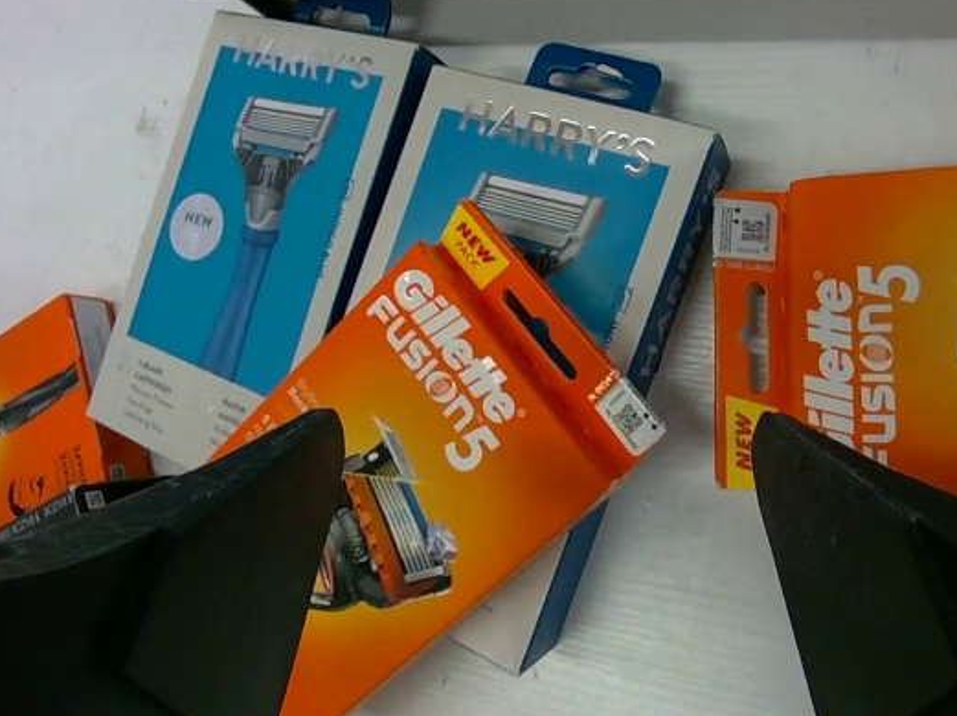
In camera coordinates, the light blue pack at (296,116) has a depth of 29.4cm.
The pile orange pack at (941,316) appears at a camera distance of 21.2cm.
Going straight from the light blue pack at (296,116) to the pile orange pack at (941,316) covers 24.7cm.
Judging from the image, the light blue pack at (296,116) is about 18.7cm long.
